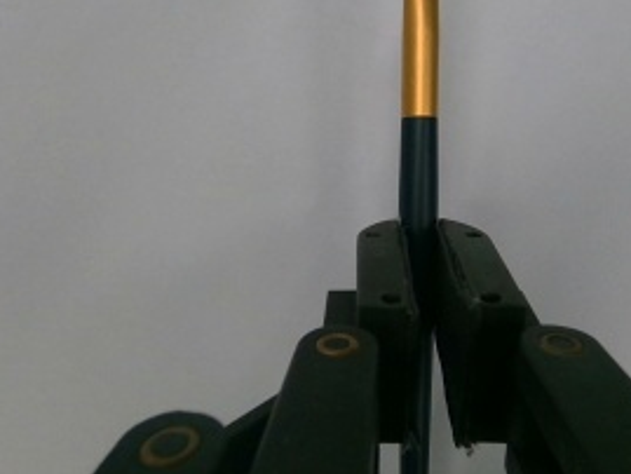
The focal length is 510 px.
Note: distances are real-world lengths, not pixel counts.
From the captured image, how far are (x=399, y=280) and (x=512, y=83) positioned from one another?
0.07m

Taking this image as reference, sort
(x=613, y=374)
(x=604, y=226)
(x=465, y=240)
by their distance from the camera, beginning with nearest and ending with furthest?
(x=613, y=374), (x=465, y=240), (x=604, y=226)

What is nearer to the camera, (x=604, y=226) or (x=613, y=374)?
(x=613, y=374)

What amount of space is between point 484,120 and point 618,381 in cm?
8.3

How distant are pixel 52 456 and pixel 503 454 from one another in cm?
11.3

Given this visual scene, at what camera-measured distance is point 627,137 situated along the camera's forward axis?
4.81 inches

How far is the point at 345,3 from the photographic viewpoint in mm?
129

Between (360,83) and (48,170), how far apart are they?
82 mm

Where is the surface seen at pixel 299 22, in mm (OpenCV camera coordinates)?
(-4, -55, 130)

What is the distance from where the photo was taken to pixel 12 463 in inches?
5.35

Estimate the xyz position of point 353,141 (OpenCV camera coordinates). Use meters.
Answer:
(0.010, -0.024, 0.129)

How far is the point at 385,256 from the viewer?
86 millimetres

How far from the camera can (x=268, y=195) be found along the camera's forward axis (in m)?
0.13

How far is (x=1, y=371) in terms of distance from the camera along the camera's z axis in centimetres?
13.7

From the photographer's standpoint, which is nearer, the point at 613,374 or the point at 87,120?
the point at 613,374

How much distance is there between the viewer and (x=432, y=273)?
0.300 feet

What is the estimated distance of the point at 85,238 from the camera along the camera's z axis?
0.14m
